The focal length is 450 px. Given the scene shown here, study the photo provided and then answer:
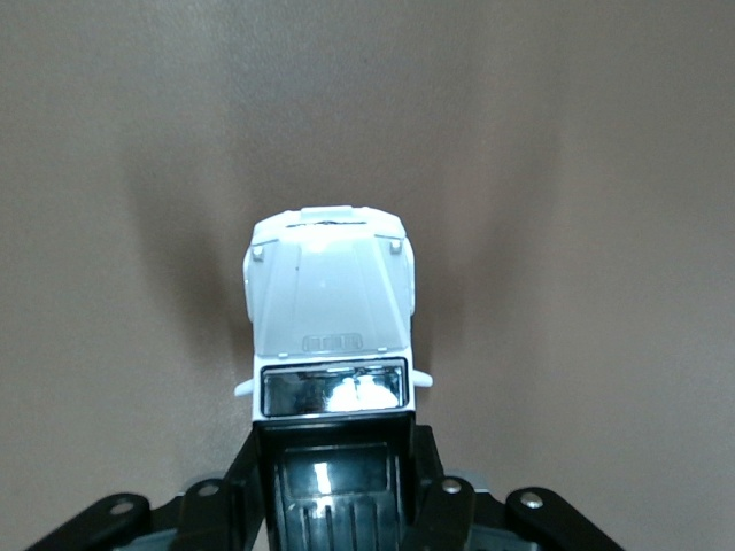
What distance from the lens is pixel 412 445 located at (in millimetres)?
129

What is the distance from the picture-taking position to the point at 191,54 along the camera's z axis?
0.444ft

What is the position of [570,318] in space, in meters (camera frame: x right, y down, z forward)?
(0.079, 0.015, 0.175)

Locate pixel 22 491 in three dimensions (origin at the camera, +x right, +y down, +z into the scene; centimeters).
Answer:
(-12.9, 7.8, 16.3)

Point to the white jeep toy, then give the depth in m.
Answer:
(330, 311), 0.124 m

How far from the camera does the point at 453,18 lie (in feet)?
0.468

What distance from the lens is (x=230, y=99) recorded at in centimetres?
14.0

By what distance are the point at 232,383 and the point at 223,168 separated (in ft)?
0.253

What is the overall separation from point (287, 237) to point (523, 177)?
89 mm

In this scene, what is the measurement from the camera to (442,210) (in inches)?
6.21

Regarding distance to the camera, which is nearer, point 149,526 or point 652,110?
point 149,526

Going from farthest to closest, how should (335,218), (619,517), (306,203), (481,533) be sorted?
(619,517)
(306,203)
(335,218)
(481,533)

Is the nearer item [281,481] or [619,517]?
[281,481]

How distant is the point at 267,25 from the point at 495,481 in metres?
0.193

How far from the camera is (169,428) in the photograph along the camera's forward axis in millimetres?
165

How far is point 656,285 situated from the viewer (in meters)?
0.177

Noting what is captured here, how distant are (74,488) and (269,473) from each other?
96 mm

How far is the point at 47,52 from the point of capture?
130mm
